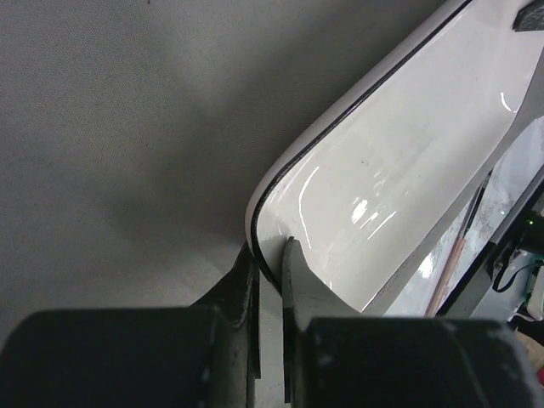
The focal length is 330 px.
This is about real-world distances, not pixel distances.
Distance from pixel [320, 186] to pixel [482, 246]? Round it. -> It's about 0.42 m.
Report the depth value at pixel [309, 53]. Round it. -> Estimated at 0.15 m.
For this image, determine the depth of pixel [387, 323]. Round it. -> Estimated at 0.03 m.
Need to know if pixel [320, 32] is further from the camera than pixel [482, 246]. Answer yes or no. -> no
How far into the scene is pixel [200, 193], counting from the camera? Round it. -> Somewhere near 0.14 m.
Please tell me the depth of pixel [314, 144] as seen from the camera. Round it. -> About 0.15 m from the camera.
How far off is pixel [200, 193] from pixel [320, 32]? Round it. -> Around 0.09 m, point to point.
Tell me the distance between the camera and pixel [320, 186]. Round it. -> Pixel [320, 186] sits about 0.16 m away.
